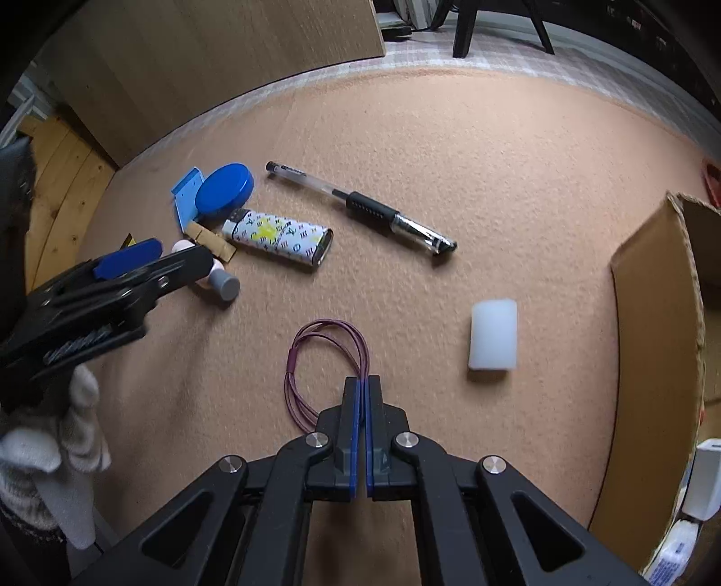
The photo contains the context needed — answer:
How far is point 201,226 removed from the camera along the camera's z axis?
17.5 cm

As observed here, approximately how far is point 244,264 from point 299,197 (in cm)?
5.7

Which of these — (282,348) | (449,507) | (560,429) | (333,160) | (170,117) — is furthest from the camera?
(170,117)

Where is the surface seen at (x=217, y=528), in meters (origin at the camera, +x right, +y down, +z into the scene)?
(-0.031, 0.046, 0.040)

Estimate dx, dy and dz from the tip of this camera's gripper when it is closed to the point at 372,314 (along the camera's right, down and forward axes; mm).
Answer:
(4, -35, 7)

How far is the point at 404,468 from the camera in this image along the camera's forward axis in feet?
0.22

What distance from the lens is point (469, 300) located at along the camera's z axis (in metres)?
0.12

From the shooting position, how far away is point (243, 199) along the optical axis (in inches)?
7.02

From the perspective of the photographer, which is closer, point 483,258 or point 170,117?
point 483,258

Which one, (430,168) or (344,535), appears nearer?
(344,535)

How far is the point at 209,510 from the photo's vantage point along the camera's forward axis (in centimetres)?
4.4

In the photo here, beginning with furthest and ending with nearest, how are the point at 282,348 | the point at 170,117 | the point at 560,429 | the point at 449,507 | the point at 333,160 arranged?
the point at 170,117, the point at 333,160, the point at 282,348, the point at 560,429, the point at 449,507

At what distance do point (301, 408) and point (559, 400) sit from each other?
0.13 m

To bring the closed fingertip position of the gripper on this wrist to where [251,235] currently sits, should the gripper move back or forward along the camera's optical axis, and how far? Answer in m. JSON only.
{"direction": "forward", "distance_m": 0.029}

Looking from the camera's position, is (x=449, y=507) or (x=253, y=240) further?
(x=253, y=240)

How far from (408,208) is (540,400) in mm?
120

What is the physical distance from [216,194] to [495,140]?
20.2 cm

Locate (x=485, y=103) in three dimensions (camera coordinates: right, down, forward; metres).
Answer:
(0.094, -0.159, 0.153)

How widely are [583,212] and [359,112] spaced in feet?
0.58

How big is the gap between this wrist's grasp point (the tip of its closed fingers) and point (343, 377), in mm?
12

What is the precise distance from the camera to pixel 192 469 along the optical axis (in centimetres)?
14.2

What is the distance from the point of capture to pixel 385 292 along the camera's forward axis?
137mm

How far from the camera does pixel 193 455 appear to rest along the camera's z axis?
5.68 inches

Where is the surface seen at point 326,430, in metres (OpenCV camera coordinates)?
(-0.012, 0.038, 0.084)

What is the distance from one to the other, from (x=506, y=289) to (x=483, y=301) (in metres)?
0.02

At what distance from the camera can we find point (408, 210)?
14.5 centimetres

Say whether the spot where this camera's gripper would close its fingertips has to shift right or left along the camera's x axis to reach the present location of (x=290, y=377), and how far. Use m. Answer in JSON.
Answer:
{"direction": "left", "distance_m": 0.038}
